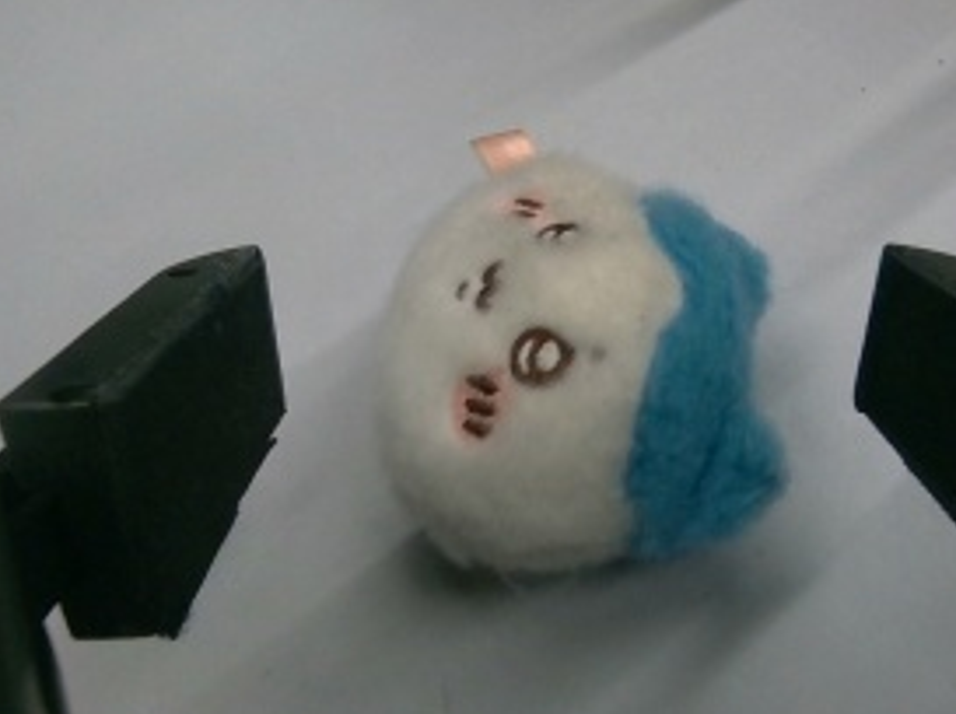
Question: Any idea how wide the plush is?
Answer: Approximately 2.0 inches.

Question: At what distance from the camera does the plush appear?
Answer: Approximately 3.7 inches.

